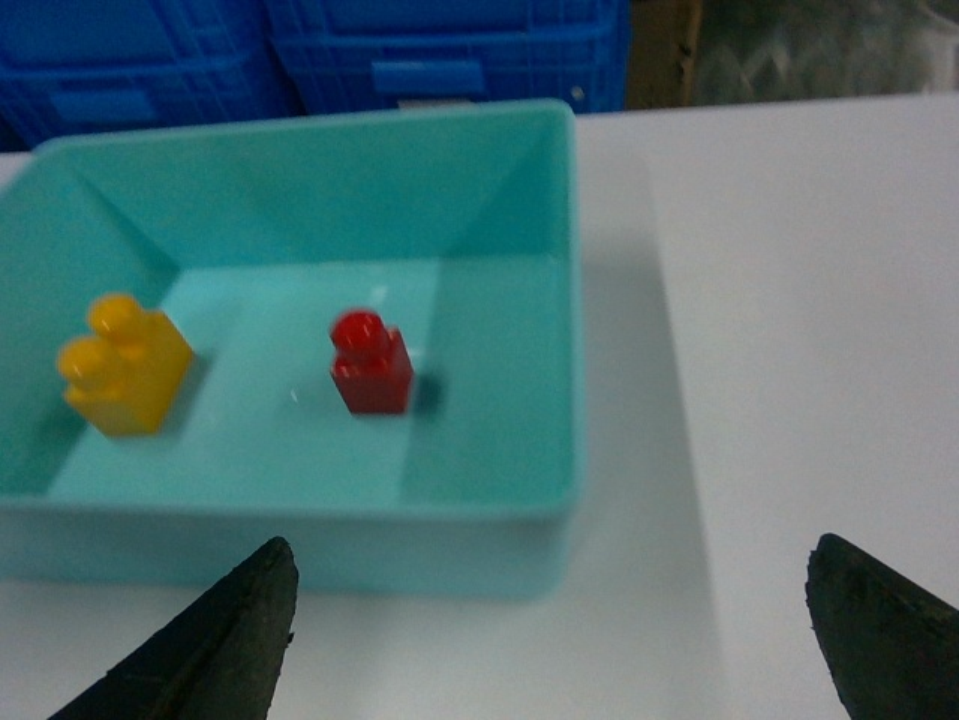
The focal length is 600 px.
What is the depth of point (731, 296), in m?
0.364
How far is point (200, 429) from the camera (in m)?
0.333
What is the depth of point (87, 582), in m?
0.291
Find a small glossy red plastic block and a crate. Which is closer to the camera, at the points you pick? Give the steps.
Small glossy red plastic block: at (370, 371), depth ≈ 29.8 cm
Crate: at (71, 101), depth ≈ 57.7 cm
Comparison: 29.8 < 57.7
Answer: small glossy red plastic block
